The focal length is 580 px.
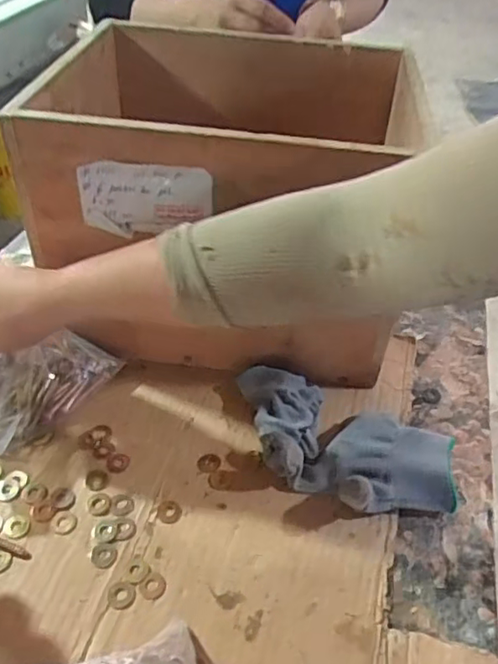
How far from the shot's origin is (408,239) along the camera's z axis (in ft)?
0.983

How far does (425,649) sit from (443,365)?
0.963ft

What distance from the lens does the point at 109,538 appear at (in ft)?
1.444

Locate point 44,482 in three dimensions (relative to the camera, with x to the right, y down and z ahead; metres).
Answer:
(-0.170, 0.125, 0.476)

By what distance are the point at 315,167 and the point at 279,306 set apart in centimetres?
12.6

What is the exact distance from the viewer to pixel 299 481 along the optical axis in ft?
1.567

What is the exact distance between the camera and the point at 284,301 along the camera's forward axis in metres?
0.359

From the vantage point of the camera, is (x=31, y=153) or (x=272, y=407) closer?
(x=31, y=153)

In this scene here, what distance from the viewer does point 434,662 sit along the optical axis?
1.262 ft

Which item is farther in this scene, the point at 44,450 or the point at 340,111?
the point at 340,111

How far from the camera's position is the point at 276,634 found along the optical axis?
15.50 inches

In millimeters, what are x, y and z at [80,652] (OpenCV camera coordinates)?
(-112, 213, 378)

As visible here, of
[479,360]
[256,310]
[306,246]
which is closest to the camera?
[306,246]

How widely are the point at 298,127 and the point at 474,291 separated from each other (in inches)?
19.29

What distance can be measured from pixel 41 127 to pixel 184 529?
1.063ft

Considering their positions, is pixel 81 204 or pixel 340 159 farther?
pixel 81 204

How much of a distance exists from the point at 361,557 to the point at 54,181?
0.381 meters

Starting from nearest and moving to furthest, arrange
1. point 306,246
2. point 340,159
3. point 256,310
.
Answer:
point 306,246 < point 256,310 < point 340,159

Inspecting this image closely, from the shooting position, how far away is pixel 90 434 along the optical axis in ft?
1.679

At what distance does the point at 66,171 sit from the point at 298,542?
0.342m

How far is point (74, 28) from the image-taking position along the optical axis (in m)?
2.461

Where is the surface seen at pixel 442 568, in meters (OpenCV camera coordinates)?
(0.149, 0.182, 0.440)

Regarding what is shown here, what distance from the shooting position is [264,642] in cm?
38.9
